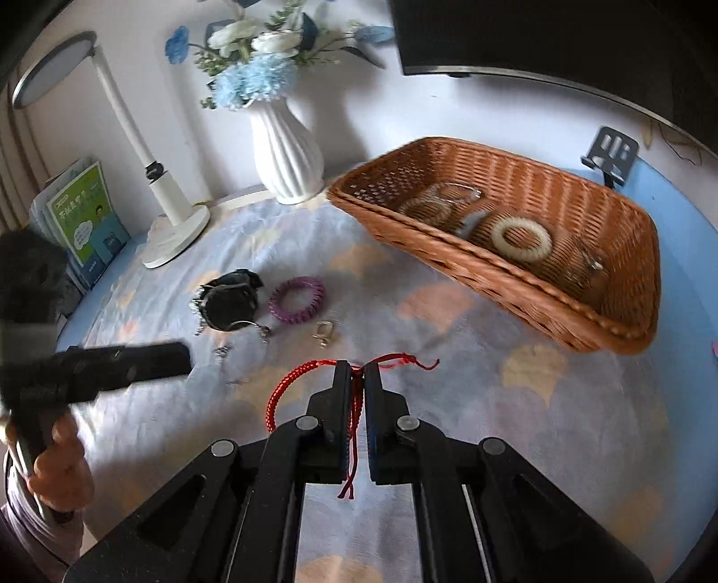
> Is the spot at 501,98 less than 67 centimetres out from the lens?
Yes
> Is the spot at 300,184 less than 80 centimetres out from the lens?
Yes
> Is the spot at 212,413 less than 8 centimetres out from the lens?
No
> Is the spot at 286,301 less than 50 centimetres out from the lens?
Yes
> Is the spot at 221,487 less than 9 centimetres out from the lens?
Yes
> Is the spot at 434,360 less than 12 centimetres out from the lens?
No
